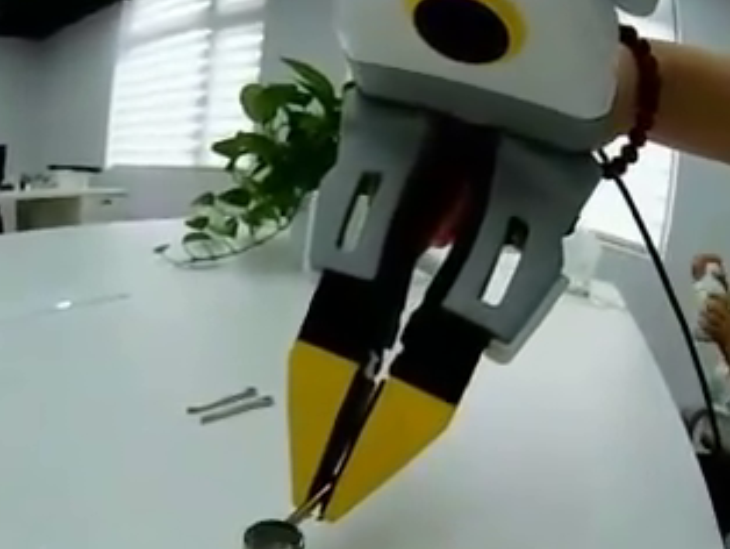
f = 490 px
**Question:** Can you measure the spot at (154,108) to the cotter pin located at (310,501)?
**Answer:** Around 402.2 cm.

**Question:** Distance of the spot at (84,289) relative to the spot at (43,157)?
**Answer:** Around 513.5 cm.

**Question:** Please determine whether the spot at (147,259) is closer to the camera than the cotter pin located at (310,501).
**Answer:** No.

